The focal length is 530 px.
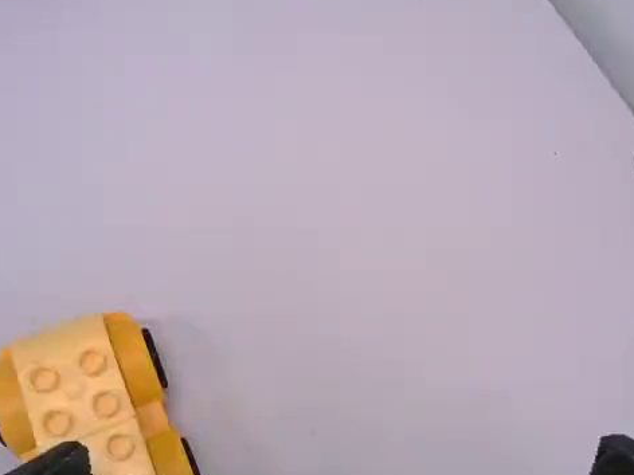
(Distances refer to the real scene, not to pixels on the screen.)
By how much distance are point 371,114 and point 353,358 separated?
0.150 metres

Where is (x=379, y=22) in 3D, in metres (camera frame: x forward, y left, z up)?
(0.357, -0.042, 0.142)

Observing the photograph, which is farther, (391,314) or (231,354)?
(391,314)

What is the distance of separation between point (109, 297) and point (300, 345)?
89 millimetres

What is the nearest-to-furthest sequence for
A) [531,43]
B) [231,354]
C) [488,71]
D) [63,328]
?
[63,328] → [231,354] → [488,71] → [531,43]

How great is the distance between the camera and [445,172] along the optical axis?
12.22 inches

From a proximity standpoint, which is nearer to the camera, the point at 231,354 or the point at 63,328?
the point at 63,328

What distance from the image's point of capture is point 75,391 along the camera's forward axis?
0.599 ft

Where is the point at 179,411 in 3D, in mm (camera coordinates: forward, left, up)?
(222, 59, -74)

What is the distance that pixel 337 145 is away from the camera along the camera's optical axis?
0.303m

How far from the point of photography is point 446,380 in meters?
0.251

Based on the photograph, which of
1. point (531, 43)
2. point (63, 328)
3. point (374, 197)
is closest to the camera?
point (63, 328)

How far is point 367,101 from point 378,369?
163 mm

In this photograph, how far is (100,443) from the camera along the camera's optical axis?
176mm

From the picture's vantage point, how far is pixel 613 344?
0.280 m

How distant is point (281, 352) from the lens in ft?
0.795

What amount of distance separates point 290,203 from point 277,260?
0.034 meters

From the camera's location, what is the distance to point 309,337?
9.77 inches

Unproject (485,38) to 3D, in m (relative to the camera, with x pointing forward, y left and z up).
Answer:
(0.373, -0.118, 0.139)

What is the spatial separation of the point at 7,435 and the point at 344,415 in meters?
0.132

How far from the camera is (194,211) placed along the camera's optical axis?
267 mm

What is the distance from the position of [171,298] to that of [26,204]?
8.1cm

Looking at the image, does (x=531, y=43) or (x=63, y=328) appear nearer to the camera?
(x=63, y=328)
